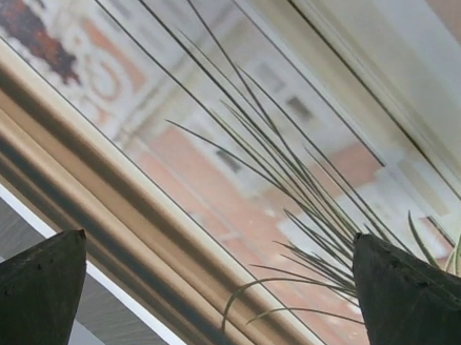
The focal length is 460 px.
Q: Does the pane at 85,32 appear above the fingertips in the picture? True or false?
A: True.
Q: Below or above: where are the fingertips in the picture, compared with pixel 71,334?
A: Above.
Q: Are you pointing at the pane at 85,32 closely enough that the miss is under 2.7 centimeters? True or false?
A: False.
